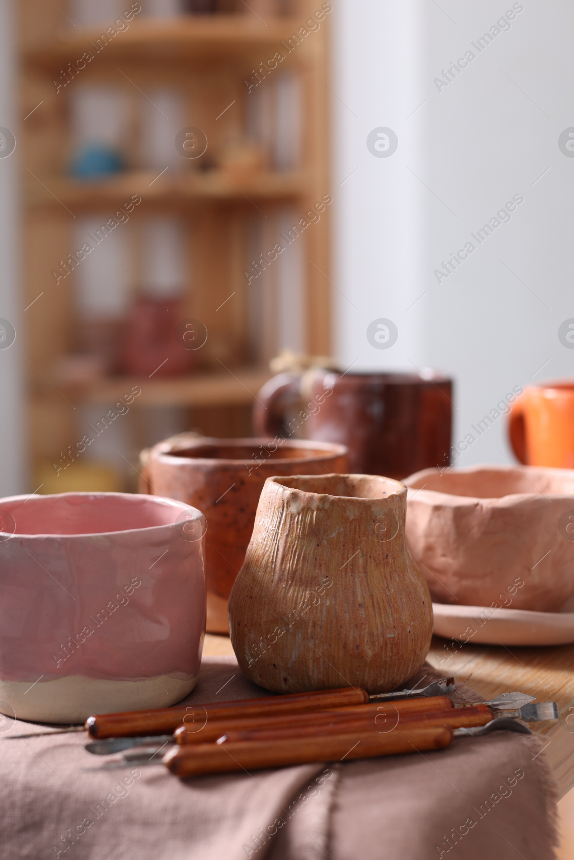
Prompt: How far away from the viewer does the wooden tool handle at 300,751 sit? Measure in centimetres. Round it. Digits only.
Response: 51

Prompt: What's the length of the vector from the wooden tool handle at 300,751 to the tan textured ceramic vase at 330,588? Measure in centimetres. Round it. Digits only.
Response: 8

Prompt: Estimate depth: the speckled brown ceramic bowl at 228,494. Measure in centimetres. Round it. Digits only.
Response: 66

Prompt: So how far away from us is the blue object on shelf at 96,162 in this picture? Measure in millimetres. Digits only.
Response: 1872

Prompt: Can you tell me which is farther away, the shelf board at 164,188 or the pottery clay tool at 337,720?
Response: shelf board

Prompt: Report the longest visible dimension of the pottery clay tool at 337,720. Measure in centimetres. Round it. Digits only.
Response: 20

